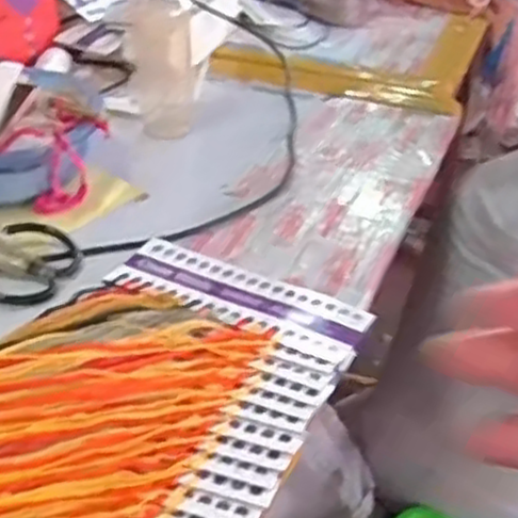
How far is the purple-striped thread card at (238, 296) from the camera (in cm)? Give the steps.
Edge pixels: (128, 258), (361, 340)
Real size ≈ 23.1 cm
Apparent size = √((361 - 128)² + (340 - 258)²) = 247 px
Focal length ≈ 820 px
Distance = focal length · real size / apparent size = 820 · 23.1 / 247 = 76.7 cm
